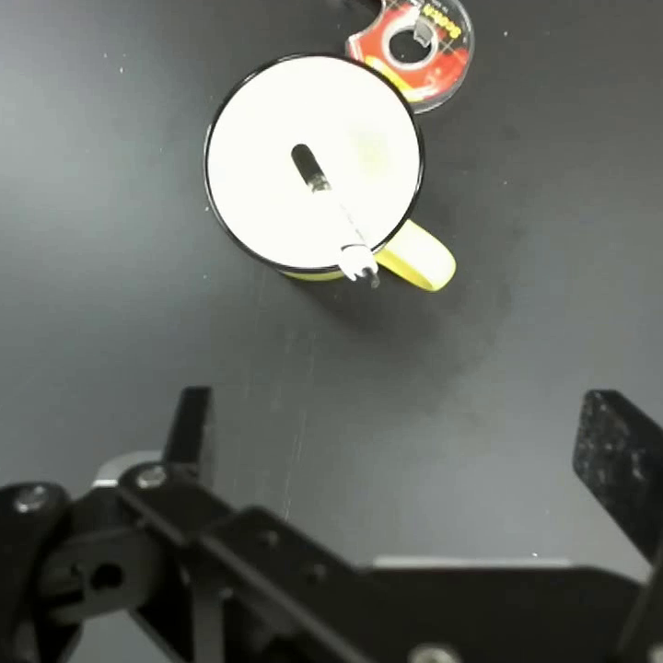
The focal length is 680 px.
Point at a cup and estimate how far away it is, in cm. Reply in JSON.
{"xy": [256, 165], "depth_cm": 29.8}
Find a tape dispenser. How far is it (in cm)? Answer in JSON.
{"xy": [443, 66], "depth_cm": 35.3}
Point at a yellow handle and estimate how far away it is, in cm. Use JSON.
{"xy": [421, 257], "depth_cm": 29.8}
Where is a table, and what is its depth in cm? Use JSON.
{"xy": [4, 277], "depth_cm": 39.3}
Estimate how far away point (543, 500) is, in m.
0.36
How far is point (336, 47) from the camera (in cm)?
37.7
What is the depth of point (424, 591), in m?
0.09
